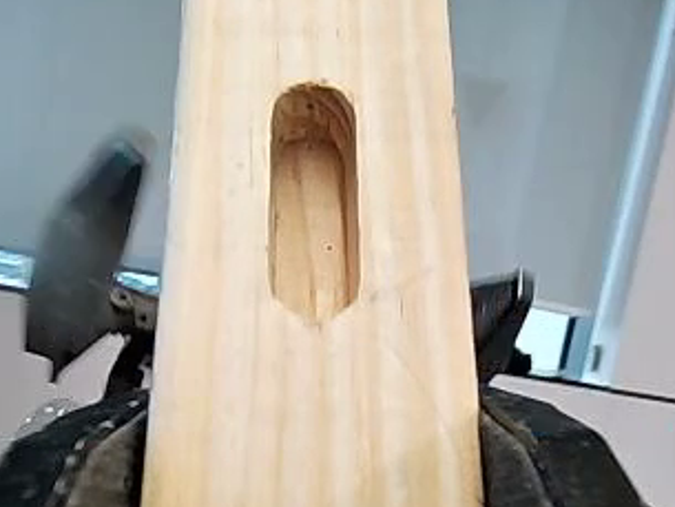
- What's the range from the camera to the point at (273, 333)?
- 0.080 m
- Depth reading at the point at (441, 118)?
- 0.101 m
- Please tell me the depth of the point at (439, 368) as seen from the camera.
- 0.081 m
